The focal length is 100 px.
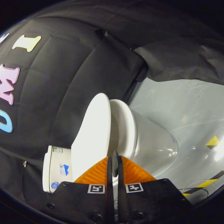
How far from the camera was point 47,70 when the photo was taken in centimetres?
57.3

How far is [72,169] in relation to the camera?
0.424 meters

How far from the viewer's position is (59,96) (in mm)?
727

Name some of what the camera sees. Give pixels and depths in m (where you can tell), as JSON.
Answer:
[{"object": "thin cable", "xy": [192, 186]}, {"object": "seat", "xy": [126, 126]}, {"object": "bowl", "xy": [157, 146]}, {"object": "tank", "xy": [56, 168], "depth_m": 0.387}, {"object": "yellow marker", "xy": [212, 141]}, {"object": "yellow-black striped tape", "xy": [204, 184]}]

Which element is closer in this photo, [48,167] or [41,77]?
[48,167]

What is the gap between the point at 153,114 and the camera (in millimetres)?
676

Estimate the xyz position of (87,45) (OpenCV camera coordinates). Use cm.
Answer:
(-19.3, -60.7, 60.1)

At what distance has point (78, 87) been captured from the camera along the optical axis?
76.1 centimetres

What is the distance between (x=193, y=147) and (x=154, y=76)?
74.1cm

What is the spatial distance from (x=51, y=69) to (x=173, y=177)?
1.111 m

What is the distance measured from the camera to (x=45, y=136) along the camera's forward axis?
0.822 metres

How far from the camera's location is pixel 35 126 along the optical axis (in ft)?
2.405

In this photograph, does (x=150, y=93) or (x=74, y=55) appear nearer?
(x=74, y=55)

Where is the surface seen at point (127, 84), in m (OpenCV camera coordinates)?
(0.151, -0.312, 0.949)

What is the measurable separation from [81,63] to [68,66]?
113mm

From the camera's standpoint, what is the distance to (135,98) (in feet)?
2.964

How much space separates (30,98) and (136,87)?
99.9 centimetres

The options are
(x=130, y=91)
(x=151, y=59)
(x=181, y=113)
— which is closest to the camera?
(x=181, y=113)
